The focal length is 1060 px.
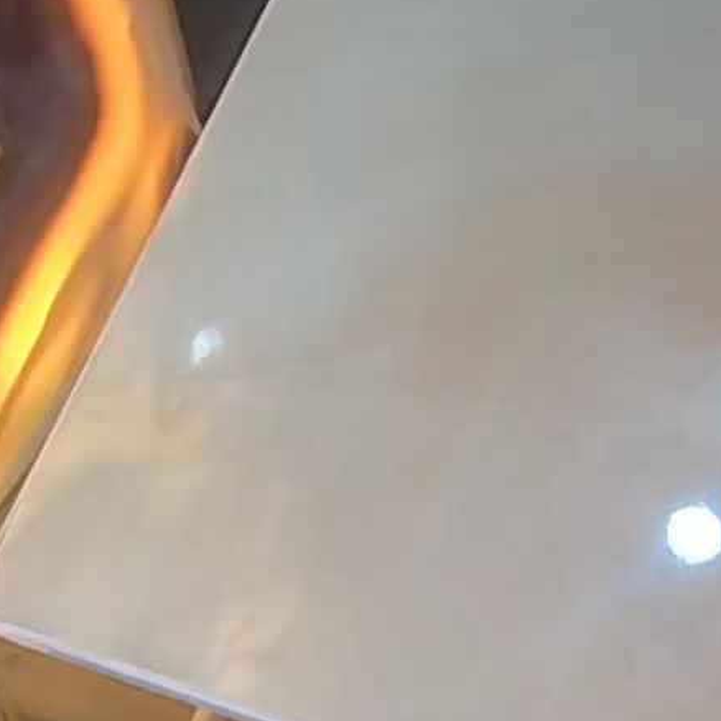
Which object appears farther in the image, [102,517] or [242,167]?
[242,167]

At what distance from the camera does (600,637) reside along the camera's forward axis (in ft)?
0.863

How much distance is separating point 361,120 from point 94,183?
52.2cm

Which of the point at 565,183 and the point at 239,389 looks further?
the point at 565,183

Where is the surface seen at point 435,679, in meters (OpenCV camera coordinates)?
(0.019, 0.079, 0.260)

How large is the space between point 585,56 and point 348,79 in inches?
3.12

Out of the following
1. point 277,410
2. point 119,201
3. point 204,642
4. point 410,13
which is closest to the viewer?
point 204,642

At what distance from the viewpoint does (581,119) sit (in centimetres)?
34.5

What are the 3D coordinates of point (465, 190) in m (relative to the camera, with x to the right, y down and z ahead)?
(0.033, -0.053, 0.336)

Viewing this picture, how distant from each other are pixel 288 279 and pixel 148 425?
0.061 m

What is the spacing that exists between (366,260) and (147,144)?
1.895 feet

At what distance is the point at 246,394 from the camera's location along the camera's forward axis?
297 mm

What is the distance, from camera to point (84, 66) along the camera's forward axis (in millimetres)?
759

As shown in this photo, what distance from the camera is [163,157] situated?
2.889 feet

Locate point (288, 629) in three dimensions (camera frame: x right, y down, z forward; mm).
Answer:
(-18, 69, 268)

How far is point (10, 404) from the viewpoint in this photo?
33.97 inches

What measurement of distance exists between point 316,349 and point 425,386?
0.033 m

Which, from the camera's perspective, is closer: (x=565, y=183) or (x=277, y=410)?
(x=277, y=410)

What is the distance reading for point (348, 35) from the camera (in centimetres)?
36.3

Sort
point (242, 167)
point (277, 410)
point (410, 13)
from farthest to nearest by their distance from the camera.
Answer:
point (410, 13), point (242, 167), point (277, 410)

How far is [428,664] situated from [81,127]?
0.616 meters

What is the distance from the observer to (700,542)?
10.79 inches

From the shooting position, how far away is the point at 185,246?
0.319 metres
